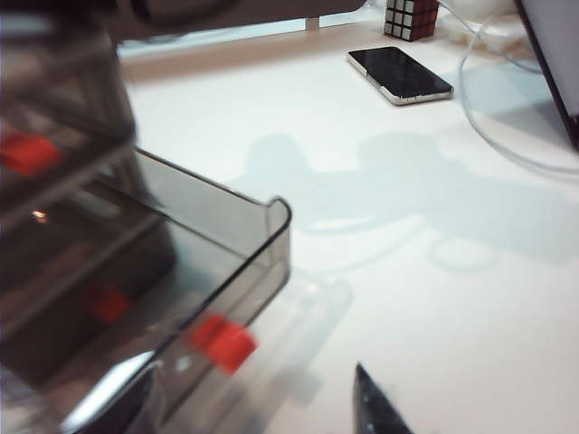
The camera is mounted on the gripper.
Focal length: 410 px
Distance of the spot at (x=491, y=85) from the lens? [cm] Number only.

49.6

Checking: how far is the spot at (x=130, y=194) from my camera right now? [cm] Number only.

24.6

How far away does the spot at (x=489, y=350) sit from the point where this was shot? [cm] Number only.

23.2

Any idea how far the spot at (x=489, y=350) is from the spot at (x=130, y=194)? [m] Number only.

0.226

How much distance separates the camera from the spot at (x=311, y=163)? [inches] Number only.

15.1

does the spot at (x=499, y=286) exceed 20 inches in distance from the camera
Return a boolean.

False

